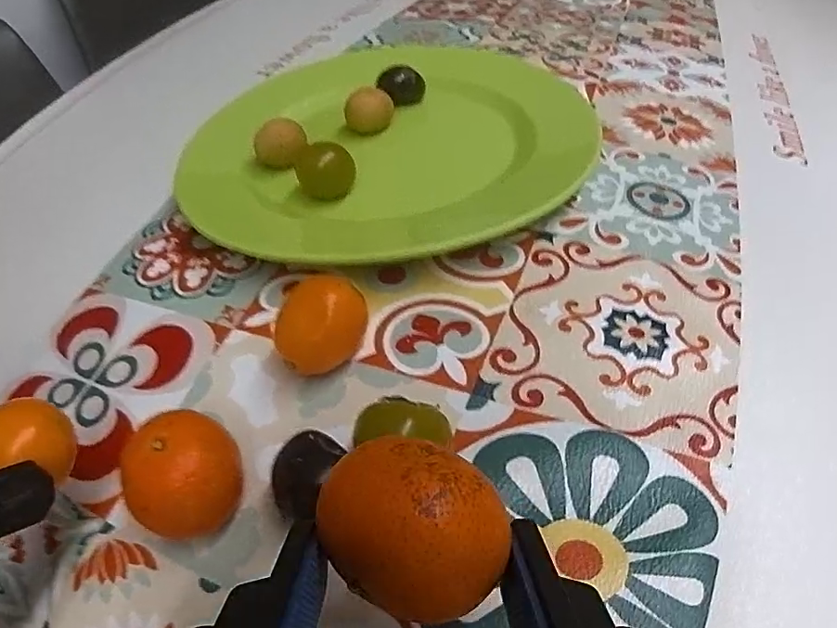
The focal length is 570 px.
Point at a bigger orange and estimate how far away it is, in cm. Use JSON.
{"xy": [412, 521], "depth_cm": 10.0}
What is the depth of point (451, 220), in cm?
22.7
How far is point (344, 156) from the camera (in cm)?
24.6
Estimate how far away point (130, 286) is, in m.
0.248
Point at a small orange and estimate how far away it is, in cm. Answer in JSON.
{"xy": [180, 463], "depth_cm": 15.1}
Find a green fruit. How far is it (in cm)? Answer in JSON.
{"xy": [392, 416], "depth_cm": 16.2}
